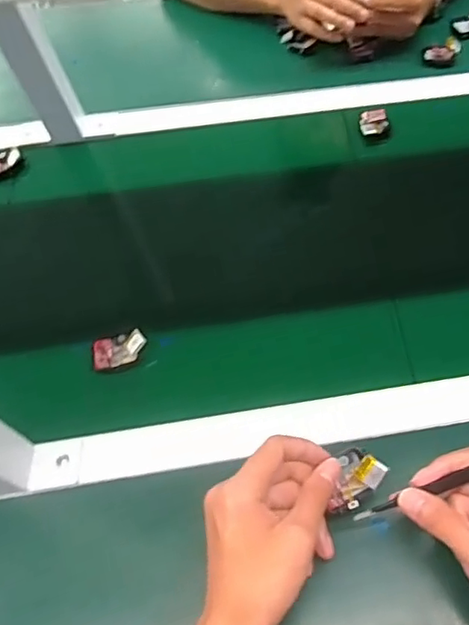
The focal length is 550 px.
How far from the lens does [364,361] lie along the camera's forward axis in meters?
0.51

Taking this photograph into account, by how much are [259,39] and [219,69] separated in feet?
0.25

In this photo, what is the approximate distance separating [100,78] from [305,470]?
67.2 cm

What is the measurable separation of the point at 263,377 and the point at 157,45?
0.58m

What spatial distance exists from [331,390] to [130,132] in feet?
1.46

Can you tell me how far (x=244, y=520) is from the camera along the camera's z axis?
358 mm

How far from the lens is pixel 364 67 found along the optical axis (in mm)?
754

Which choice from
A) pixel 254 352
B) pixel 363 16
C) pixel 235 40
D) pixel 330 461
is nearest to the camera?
pixel 330 461

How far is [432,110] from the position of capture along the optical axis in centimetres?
65.6

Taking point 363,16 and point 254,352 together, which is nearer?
point 254,352

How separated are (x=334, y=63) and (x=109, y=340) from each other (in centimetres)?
51.2

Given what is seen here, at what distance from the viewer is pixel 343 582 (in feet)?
1.32

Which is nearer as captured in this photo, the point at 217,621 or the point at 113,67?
the point at 217,621

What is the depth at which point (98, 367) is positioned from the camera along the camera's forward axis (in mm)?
545

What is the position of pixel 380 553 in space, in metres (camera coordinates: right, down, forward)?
(0.112, 0.180, 0.405)

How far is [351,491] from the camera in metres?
0.40

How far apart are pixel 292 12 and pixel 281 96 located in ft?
0.42

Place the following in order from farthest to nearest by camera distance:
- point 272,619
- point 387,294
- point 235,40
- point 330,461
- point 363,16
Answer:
point 387,294 → point 235,40 → point 363,16 → point 330,461 → point 272,619

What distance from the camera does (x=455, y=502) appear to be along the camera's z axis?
0.37 m

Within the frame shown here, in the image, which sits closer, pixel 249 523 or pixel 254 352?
pixel 249 523

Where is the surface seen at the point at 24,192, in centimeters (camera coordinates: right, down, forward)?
(-24.9, -15.2, 73.8)

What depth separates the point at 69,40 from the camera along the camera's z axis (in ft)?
2.67

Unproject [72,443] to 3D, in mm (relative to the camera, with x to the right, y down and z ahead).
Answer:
(-131, 109, 509)
